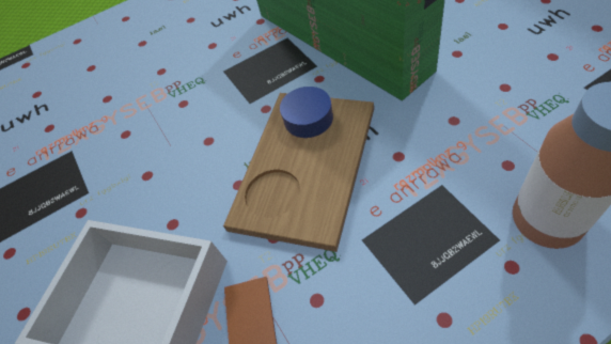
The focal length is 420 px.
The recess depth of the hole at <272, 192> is 0.4 cm.
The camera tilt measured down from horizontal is 54 degrees.
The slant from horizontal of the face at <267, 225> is 0 degrees.
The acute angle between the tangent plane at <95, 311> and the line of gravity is 90 degrees.
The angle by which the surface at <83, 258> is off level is 90 degrees.
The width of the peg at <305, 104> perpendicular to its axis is 3.8 cm.
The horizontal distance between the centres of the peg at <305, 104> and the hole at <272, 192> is 6.9 cm.
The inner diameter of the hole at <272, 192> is 3.9 cm.
